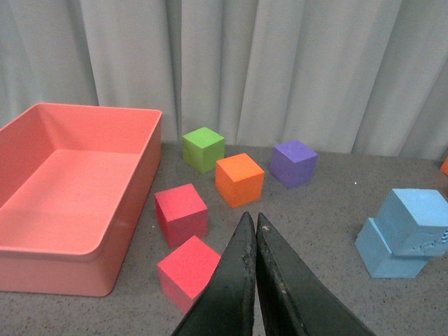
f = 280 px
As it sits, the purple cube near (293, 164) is 65 mm tall.
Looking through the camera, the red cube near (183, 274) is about 303 mm away.
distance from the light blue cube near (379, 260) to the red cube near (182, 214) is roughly 267 mm
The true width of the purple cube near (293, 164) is 93 mm.
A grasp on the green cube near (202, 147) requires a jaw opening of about 82 mm.
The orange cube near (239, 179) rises 62 mm from the table.
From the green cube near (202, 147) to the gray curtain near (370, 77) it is 353 mm.
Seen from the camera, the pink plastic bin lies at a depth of 507 mm.
